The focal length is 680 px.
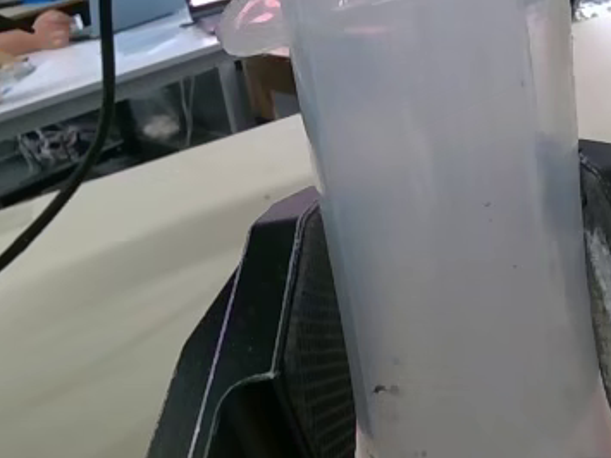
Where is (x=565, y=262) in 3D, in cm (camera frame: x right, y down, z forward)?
(3.1, 0.4, 7.8)

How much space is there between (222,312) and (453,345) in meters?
0.027

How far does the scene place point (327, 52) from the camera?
0.251 ft

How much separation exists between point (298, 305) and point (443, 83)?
2.8 centimetres

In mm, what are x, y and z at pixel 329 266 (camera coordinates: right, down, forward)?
(3, 5, 87)

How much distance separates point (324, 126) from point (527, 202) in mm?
25

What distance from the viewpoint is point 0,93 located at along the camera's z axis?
4.306 ft

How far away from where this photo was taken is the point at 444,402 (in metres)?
0.083

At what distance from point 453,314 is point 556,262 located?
14mm

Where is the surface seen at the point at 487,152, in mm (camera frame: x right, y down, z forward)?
(20, -8, 73)

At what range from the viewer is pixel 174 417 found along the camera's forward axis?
65mm

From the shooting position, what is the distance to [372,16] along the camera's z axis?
72 millimetres

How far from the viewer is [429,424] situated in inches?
3.33

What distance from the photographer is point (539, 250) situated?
7.7cm

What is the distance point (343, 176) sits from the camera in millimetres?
80

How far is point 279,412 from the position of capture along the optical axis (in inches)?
2.56

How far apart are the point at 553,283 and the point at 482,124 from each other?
21 millimetres

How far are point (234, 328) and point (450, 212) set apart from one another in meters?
0.026
